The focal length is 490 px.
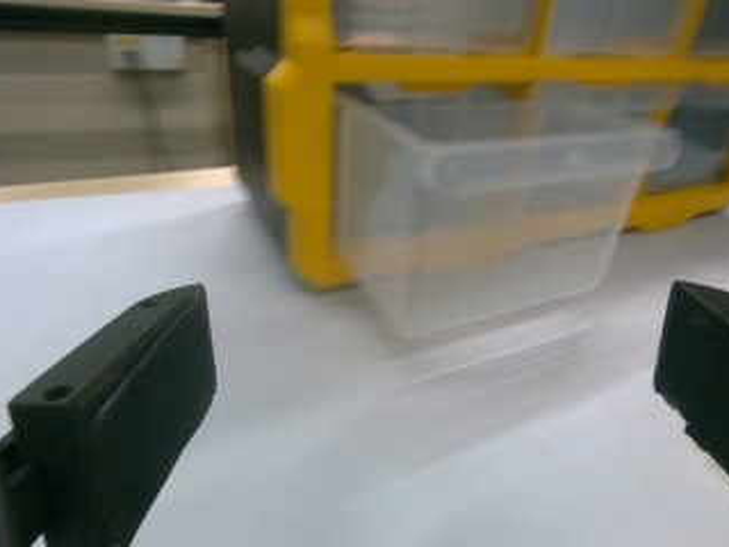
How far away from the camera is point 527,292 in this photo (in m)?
0.214

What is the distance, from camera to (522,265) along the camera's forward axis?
0.204 metres

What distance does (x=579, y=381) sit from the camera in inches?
8.48

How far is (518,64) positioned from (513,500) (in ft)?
0.673

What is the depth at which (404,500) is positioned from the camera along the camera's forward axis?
0.161 metres

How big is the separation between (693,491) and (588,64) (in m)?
0.220

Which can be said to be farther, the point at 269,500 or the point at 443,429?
the point at 443,429

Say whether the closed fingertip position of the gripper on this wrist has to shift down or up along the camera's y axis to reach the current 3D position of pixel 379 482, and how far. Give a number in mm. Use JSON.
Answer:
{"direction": "down", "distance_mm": 64}

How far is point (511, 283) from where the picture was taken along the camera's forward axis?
8.14 inches

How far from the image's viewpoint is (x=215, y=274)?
0.274 m

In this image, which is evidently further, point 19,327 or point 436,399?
point 19,327

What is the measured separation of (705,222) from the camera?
0.386m

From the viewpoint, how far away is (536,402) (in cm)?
20.4

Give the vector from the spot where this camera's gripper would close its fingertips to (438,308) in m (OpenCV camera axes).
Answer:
(0.015, 0.008, 0.088)

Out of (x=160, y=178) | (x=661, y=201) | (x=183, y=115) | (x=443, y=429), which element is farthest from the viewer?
(x=183, y=115)

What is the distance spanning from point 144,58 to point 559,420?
1.347 m

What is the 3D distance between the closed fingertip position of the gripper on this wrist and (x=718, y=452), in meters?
0.059

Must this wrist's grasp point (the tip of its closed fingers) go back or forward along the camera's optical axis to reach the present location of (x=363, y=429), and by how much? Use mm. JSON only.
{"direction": "forward", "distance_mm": 74}

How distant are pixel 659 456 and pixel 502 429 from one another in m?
0.060

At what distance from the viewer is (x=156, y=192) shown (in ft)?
1.219

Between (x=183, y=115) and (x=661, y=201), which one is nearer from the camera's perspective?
(x=661, y=201)

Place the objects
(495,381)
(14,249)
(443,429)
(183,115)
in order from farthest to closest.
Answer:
(183,115) > (14,249) > (495,381) > (443,429)

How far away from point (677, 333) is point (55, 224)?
1.118 feet

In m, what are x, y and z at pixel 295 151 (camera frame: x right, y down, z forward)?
(-0.030, -0.053, 0.214)

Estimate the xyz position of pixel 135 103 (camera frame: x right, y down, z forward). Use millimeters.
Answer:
(-587, -437, 1284)

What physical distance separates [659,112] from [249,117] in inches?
10.41

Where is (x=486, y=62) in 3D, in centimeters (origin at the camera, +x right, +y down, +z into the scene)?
(6.1, -10.5, 24.2)
